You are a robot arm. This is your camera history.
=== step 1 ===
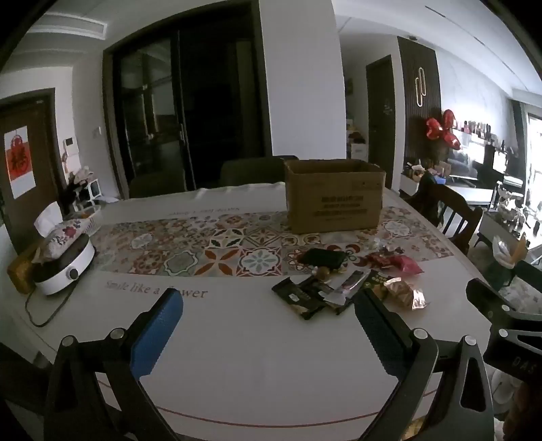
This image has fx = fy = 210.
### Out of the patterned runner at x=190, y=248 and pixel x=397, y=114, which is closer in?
The patterned runner at x=190, y=248

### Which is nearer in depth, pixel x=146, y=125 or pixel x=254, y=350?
Pixel x=254, y=350

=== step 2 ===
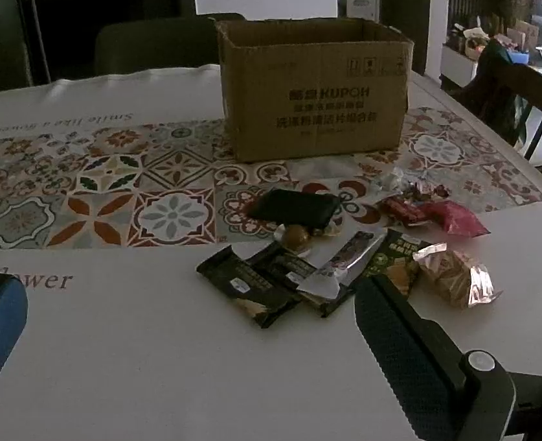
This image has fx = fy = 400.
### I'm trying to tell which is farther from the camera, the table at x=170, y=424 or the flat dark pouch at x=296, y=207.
The flat dark pouch

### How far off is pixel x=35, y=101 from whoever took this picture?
About 2.3 feet

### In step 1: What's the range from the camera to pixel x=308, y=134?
About 4.8 feet

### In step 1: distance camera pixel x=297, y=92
About 4.2 feet

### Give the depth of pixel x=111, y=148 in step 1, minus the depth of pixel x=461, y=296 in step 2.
3.8 feet

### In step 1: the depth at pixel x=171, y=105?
About 4.7 feet

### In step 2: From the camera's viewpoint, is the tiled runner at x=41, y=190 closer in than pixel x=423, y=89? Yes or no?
Yes

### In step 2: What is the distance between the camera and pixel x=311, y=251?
About 1.2 feet

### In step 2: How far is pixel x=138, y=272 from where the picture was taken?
About 1.1 feet

